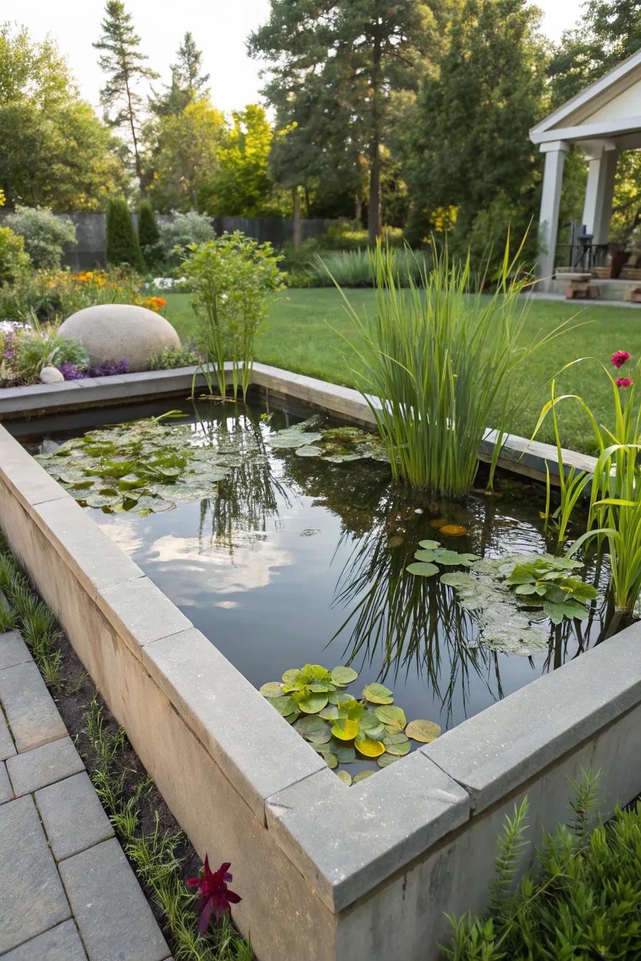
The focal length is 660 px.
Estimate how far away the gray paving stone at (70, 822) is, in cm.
167.1
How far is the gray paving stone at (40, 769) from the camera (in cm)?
183.7
